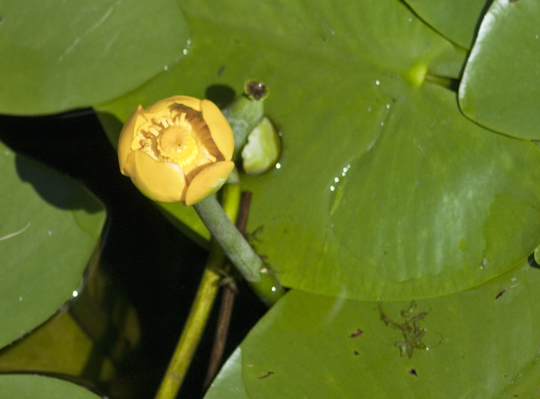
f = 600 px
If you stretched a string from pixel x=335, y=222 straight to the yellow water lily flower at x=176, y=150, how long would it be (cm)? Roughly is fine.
10 cm

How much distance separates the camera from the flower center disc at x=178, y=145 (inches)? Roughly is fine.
8 in

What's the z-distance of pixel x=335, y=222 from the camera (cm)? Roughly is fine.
28 cm

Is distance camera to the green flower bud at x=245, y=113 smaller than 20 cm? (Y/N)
N

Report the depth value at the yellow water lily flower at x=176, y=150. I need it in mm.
210 mm

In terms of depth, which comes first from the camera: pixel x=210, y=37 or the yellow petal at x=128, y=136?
The yellow petal at x=128, y=136

